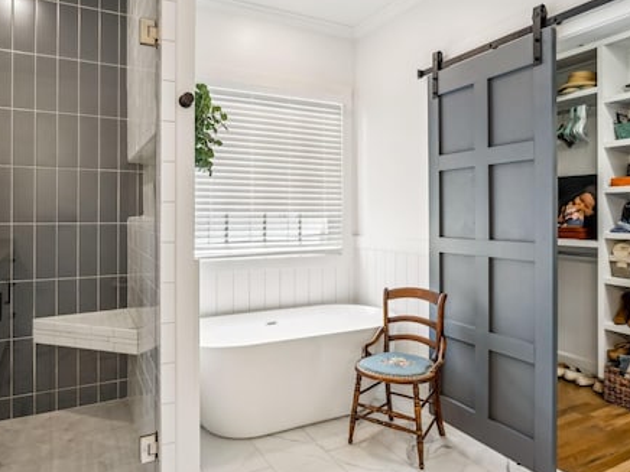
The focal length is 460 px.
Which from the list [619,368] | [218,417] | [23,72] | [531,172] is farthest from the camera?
[619,368]

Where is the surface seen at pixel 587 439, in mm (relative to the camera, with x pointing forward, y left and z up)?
(2532, -1480, -1104)

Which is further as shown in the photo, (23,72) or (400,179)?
(400,179)

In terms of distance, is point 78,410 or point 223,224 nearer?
point 78,410

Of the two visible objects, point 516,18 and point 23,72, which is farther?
point 516,18

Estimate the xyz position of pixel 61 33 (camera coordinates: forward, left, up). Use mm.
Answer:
(1628, 921, 736)

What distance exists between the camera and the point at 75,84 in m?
1.65

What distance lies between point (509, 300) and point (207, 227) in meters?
1.92

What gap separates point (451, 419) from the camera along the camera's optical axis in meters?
2.65

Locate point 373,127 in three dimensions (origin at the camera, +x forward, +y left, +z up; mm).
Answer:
(3394, -438, 815)

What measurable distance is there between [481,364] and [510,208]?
84cm

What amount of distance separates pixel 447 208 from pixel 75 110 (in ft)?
6.45

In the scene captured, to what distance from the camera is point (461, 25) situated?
258 centimetres

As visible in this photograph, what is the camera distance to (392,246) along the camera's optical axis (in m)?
3.22

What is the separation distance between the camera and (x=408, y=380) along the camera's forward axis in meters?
2.28

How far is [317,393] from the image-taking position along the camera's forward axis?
8.87 feet

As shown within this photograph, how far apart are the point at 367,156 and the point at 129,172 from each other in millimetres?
2114

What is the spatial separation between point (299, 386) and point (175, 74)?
5.95 ft

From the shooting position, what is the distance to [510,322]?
7.56 ft

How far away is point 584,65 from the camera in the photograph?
139 inches

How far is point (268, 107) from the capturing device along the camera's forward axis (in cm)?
327

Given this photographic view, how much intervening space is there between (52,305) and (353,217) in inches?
93.2

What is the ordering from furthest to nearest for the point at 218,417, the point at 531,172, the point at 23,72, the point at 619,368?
the point at 619,368 > the point at 218,417 > the point at 531,172 > the point at 23,72
